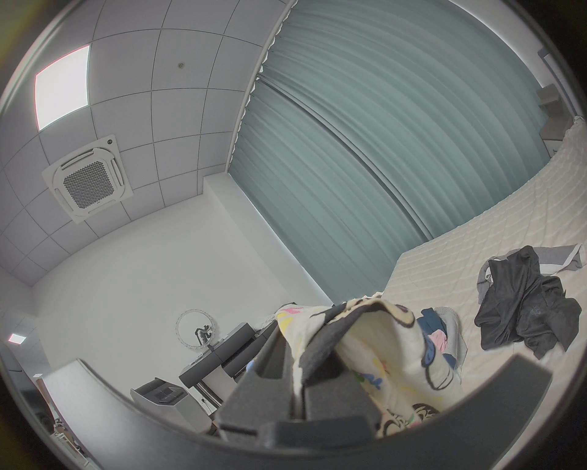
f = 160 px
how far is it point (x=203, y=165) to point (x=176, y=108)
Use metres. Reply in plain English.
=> Straight line: 1.02 m.
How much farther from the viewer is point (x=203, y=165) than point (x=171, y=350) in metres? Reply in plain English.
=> By about 0.81 m.
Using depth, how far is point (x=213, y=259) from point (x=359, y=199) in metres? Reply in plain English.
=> 2.05 m or so.
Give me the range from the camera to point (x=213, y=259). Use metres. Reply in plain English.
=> Roughly 2.14 m.
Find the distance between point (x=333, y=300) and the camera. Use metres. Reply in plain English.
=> I'd estimate 2.24 m.
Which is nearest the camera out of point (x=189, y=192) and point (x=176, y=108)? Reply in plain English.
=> Point (x=176, y=108) is closer.
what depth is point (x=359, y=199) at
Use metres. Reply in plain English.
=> The camera is 1.38 m from point (x=359, y=199).
